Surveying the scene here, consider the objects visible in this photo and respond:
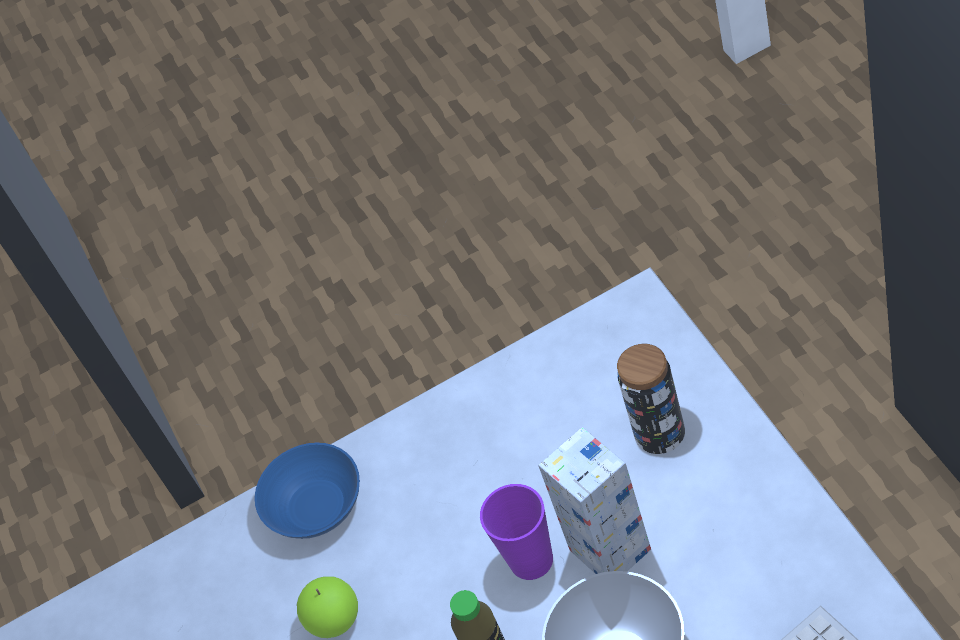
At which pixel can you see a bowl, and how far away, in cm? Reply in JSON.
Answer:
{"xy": [307, 490], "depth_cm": 222.7}

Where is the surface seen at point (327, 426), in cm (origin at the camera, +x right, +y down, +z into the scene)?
(-25.5, 17.8, 308.0)

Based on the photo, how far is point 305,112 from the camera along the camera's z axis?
11.594ft

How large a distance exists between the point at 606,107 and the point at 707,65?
20.1 centimetres

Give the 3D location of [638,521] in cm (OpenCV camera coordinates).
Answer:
(17.4, 22.1, 202.3)

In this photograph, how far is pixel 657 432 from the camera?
210.9cm

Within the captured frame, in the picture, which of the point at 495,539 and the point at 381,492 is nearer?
the point at 495,539

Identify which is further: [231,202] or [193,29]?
[193,29]

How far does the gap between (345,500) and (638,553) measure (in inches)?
14.50

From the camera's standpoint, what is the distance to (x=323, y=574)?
2157 mm

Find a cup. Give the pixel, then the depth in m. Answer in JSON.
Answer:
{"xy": [514, 521], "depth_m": 2.086}

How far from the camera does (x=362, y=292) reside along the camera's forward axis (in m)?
3.24

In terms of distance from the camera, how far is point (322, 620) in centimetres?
205.9

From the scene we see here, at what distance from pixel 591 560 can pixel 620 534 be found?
0.06 metres

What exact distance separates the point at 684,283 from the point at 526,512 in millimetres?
1094

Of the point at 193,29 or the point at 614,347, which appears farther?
the point at 193,29

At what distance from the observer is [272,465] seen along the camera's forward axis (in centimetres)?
221.7

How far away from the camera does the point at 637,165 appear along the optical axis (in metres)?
3.27

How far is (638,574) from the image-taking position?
2002 mm
